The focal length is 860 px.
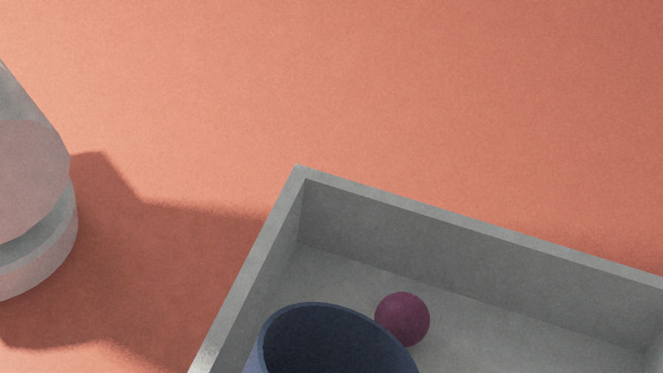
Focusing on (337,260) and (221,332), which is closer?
(221,332)

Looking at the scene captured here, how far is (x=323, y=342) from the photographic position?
19.14 inches

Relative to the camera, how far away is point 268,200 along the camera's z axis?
2.323 ft

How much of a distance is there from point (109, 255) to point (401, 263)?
0.222 m

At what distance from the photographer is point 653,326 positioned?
2.029 ft

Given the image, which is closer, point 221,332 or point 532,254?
point 221,332

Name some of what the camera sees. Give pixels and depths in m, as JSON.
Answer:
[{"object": "ball", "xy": [404, 317], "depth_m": 0.592}]

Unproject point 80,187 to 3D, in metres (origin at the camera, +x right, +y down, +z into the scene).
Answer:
(-0.203, 0.001, 0.694)

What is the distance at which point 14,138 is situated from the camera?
534 millimetres

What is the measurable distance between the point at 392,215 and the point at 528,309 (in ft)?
0.422

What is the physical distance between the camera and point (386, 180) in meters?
0.741

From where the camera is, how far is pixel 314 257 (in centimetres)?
66.8

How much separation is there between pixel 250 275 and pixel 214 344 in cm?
5.7

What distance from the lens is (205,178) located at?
0.717 meters

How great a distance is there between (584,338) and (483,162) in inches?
7.66

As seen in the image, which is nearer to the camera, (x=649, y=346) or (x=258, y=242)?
(x=258, y=242)

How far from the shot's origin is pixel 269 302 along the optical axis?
63.3 cm

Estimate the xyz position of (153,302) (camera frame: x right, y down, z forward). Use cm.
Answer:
(-13.0, 8.4, 62.4)
